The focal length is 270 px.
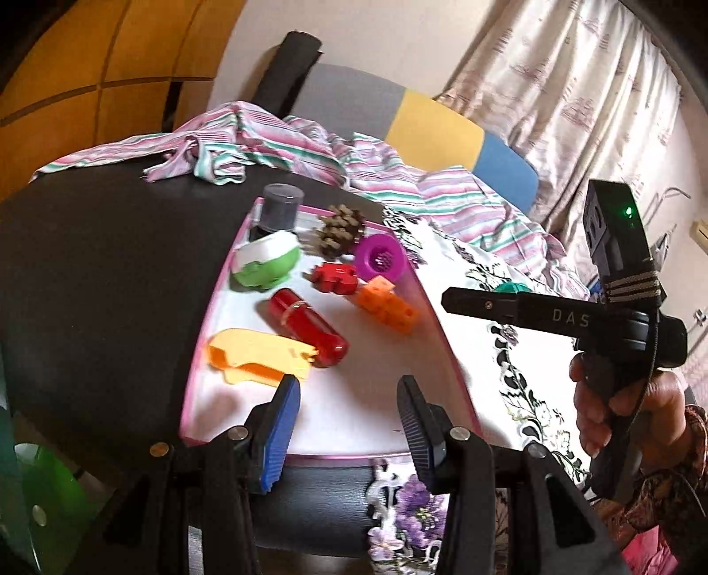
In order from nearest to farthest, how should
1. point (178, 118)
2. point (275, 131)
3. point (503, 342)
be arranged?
1. point (503, 342)
2. point (275, 131)
3. point (178, 118)

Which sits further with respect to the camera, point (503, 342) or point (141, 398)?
point (503, 342)

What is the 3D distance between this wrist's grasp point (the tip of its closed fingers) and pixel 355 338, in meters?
0.105

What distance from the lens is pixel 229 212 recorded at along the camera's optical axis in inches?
12.65

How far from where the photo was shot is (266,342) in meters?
0.170

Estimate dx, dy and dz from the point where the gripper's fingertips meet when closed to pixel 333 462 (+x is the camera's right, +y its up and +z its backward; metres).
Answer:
(-0.008, -0.050, -0.003)

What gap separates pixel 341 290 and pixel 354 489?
18.1 centimetres

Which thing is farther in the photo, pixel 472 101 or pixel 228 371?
pixel 472 101

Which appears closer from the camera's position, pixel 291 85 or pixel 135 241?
pixel 135 241

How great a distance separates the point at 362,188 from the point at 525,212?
2.923ft

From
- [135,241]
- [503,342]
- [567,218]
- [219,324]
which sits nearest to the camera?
[219,324]

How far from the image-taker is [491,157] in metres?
0.918

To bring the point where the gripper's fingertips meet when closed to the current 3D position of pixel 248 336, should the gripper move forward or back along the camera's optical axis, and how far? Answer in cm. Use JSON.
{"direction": "forward", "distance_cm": 3.6}

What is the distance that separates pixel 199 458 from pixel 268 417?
1.14 inches

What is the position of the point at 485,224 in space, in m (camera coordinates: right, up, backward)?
(0.435, 0.267, -0.752)

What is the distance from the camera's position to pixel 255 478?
0.205ft

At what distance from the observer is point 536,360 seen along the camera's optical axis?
1.107 feet

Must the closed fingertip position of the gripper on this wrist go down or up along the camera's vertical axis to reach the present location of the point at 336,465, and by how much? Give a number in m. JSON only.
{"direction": "down", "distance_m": 0.060}

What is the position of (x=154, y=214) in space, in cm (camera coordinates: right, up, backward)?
(-24.2, 11.8, -26.3)

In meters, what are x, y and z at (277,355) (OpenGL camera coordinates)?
(-0.044, -0.030, -0.167)

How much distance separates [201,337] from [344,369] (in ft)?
0.356

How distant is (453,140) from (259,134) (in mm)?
767

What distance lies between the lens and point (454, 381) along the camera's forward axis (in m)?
0.204

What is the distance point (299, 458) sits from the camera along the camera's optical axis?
0.120 metres

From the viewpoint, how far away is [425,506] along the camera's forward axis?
146mm

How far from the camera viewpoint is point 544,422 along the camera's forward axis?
24.0 centimetres

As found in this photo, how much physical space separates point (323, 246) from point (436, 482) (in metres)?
0.271
